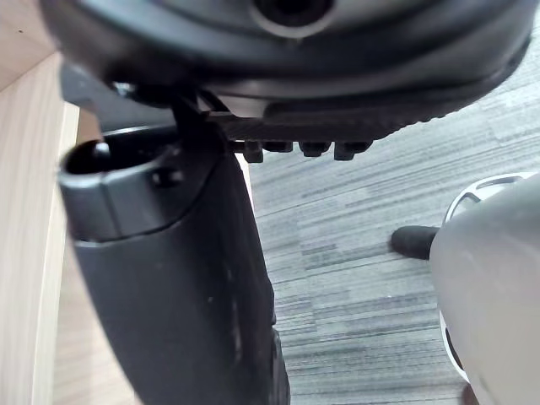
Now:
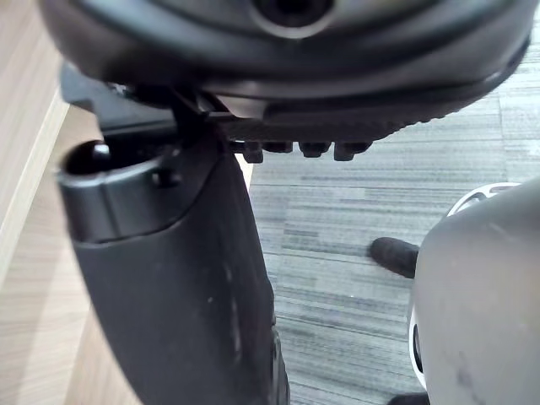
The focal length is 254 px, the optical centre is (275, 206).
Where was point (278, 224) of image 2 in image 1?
[293, 248]
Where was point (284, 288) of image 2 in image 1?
[321, 309]
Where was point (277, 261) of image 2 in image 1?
[305, 285]
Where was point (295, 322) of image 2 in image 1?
[343, 341]
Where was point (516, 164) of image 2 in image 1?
[499, 120]
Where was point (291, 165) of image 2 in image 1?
[289, 188]
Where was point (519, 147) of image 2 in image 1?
[495, 104]
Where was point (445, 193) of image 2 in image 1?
[442, 168]
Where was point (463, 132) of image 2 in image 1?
hidden
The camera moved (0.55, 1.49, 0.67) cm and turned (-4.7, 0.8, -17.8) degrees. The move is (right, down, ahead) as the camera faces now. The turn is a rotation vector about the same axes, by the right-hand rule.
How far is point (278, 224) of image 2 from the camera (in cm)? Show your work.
Match in image 1: (293, 248)
Lens distortion: small
Without the rotation = (293, 248) rotated by (4.7, -0.8, 17.8) degrees = (279, 230)
Parallax in y = 230 - 224 = 6 px, too small to triangulate
Depth ≈ 66.2 cm
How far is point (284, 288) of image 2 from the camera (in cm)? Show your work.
Match in image 1: (321, 309)
Lens distortion: small
Without the rotation = (321, 309) rotated by (4.7, -0.8, 17.8) degrees = (287, 294)
Parallax in y = 294 - 288 = 6 px, too small to triangulate
Depth ≈ 61.1 cm
